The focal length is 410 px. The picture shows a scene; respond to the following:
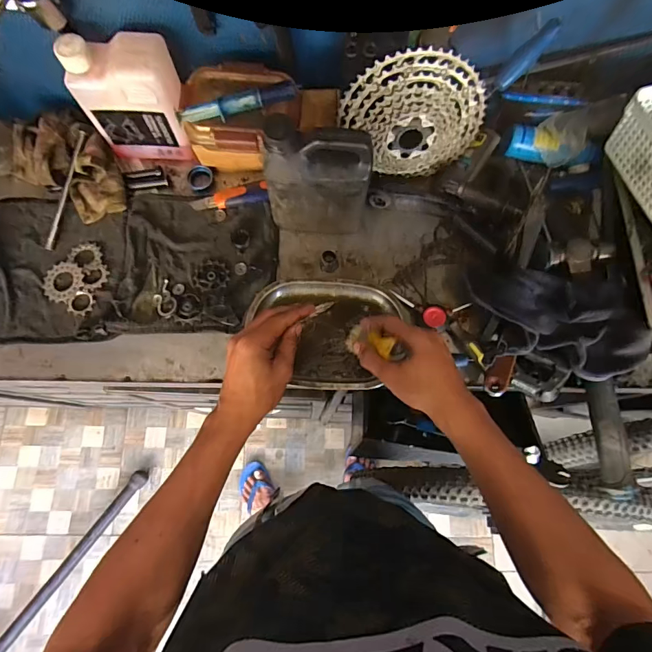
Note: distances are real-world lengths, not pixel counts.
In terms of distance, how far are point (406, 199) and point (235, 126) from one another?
0.871 ft

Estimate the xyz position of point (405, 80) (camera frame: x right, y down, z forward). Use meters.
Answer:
(0.094, -0.291, 0.490)

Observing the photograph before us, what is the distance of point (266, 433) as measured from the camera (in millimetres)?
1343

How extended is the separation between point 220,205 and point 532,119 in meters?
0.47

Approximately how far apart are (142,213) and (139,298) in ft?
0.44

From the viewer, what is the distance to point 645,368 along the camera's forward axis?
0.58 metres

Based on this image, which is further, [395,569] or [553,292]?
[553,292]

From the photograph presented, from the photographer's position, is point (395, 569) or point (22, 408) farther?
point (22, 408)

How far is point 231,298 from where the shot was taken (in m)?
0.59

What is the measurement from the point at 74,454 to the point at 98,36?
124.3 cm

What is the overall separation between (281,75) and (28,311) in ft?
1.56

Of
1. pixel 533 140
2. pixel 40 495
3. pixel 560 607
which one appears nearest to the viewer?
pixel 560 607

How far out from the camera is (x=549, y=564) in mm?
361

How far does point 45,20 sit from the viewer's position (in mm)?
455

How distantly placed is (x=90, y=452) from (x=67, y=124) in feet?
3.54

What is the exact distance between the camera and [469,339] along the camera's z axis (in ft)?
1.89

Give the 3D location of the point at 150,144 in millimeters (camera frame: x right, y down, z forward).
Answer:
(-257, -266, 608)

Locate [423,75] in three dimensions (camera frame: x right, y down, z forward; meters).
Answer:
(0.115, -0.296, 0.489)

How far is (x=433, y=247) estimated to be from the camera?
625 mm

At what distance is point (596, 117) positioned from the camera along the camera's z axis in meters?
0.60

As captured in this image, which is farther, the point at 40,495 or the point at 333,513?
the point at 40,495

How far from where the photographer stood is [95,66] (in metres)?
0.50

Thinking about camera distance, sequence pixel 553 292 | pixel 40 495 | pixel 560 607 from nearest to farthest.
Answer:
pixel 560 607 < pixel 553 292 < pixel 40 495
